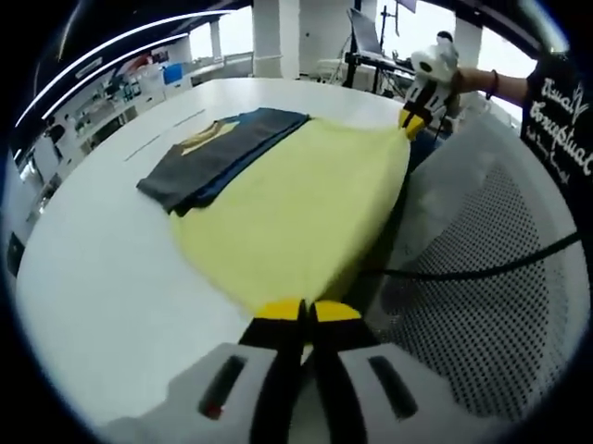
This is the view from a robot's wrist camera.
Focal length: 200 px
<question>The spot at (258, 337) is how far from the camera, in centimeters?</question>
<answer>The spot at (258, 337) lies at roughly 7.2 centimeters from the camera.</answer>
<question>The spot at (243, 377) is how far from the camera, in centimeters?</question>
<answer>The spot at (243, 377) lies at roughly 4.6 centimeters from the camera.</answer>
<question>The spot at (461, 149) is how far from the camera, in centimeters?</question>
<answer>The spot at (461, 149) lies at roughly 15.8 centimeters from the camera.</answer>
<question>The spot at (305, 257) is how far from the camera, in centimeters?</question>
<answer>The spot at (305, 257) lies at roughly 16.2 centimeters from the camera.</answer>
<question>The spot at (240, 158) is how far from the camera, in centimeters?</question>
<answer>The spot at (240, 158) lies at roughly 28.0 centimeters from the camera.</answer>
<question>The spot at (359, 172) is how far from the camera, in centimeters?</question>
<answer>The spot at (359, 172) lies at roughly 23.1 centimeters from the camera.</answer>
